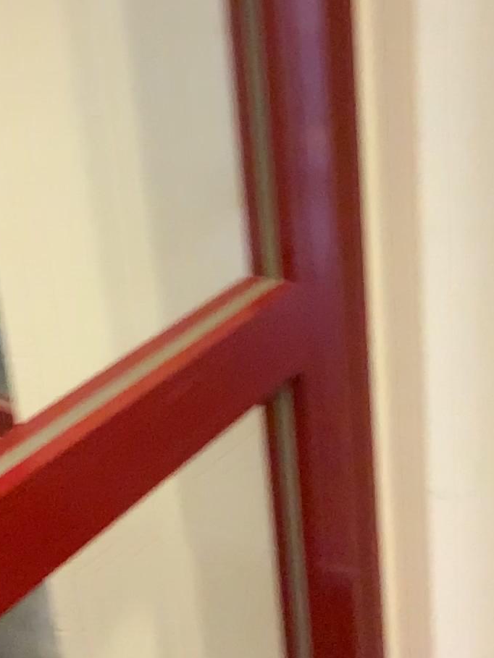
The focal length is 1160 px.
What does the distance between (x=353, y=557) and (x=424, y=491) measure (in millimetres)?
132

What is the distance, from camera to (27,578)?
2.80 feet

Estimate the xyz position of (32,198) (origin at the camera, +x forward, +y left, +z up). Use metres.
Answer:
(1.56, 0.29, 0.18)

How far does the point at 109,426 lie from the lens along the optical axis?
898 millimetres

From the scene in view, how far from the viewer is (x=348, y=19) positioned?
1.00 metres

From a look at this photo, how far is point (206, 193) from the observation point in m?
1.25

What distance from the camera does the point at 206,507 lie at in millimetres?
1502

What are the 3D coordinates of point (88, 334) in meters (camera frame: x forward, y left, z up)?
(1.55, 0.21, -0.01)

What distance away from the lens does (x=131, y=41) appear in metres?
1.22

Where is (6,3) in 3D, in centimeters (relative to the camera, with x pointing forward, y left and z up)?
(148, 32, 43)

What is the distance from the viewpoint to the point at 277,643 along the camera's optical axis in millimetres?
1378

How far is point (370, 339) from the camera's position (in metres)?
1.16

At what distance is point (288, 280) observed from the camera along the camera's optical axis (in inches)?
43.1
